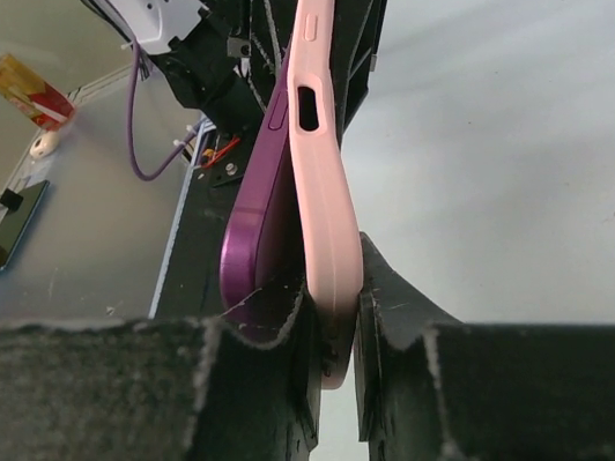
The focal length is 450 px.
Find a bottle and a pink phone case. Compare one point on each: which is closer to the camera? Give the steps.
Bottle: pixel (14, 80), depth ~ 78.4 cm
Pink phone case: pixel (332, 246), depth ~ 9.7 cm
Depths: 9.7 < 78.4
Closer to the camera: pink phone case
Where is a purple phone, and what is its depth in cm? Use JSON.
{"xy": [260, 238], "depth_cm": 10.9}
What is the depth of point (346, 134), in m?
0.492
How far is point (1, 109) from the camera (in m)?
1.060
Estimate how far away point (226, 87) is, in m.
0.512
